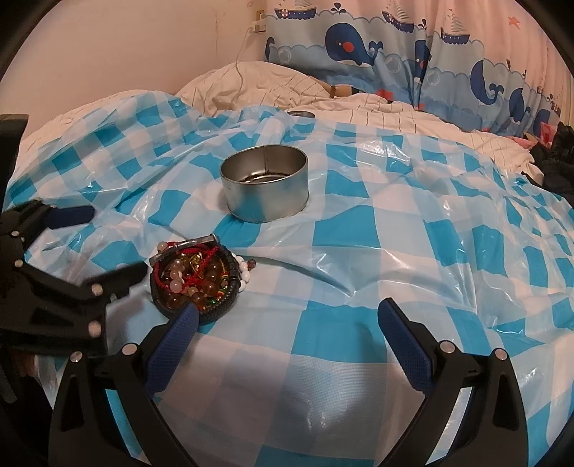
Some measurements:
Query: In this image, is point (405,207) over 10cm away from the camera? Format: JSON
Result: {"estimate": true}
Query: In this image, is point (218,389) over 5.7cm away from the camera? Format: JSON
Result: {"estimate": true}
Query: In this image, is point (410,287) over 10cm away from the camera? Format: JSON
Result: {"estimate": true}
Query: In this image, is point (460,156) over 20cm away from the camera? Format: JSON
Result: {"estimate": true}
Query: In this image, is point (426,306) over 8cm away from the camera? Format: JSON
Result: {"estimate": true}
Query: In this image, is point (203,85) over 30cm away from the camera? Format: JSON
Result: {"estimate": true}
